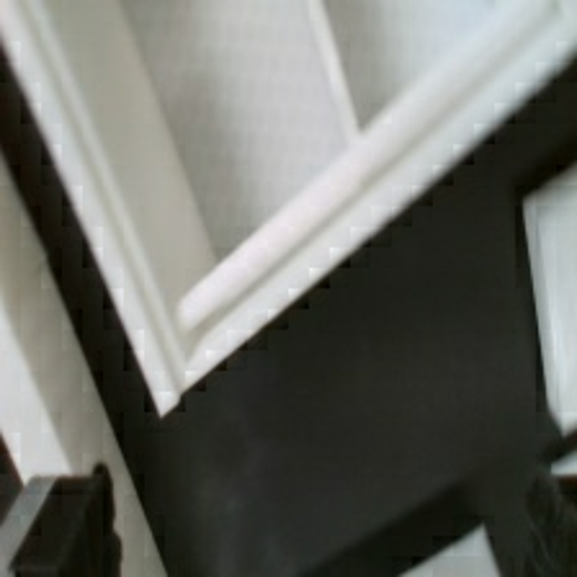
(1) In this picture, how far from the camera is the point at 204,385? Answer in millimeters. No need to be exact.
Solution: 188 millimeters.
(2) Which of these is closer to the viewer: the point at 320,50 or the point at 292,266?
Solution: The point at 292,266.
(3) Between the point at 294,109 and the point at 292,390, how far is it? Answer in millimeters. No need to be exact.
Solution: 71 millimeters.
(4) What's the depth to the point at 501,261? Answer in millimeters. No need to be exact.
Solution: 174 millimeters.
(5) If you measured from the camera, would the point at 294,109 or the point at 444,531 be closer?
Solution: The point at 294,109.
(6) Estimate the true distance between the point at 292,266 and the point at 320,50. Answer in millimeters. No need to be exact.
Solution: 64 millimeters.
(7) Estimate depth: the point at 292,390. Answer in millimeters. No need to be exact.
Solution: 187 millimeters.
